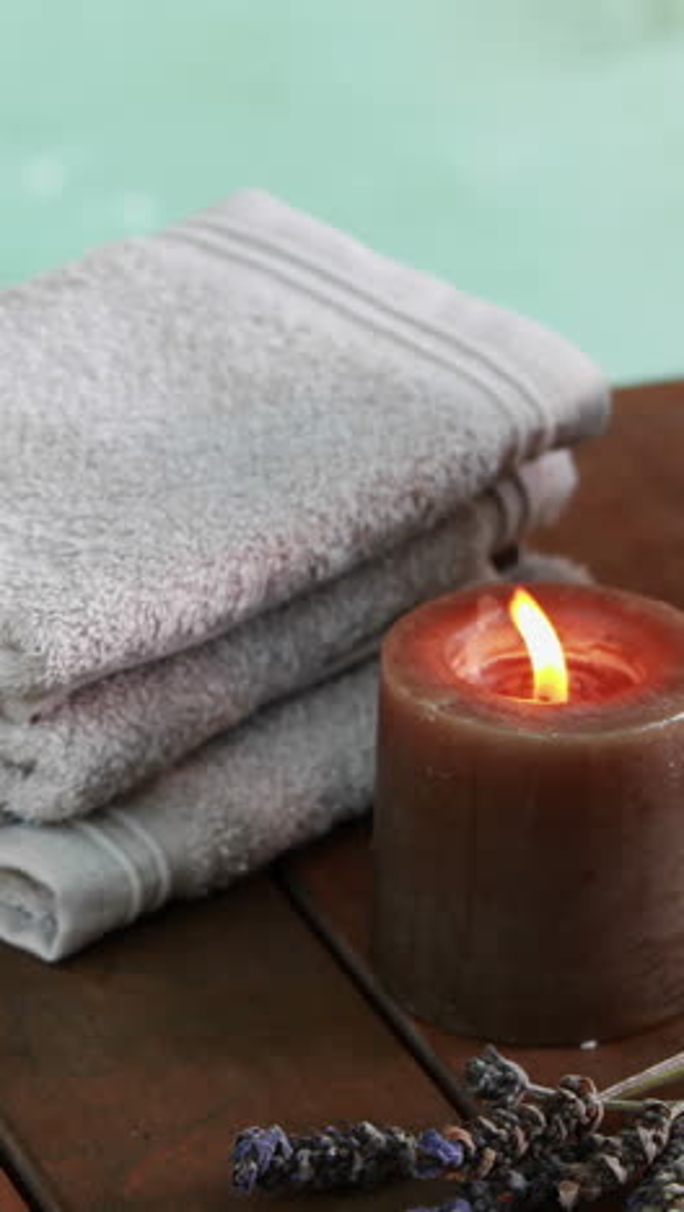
From where the picture was taken, the candle flame is about 68cm away.
End to end, the candle flame spans about 3cm.
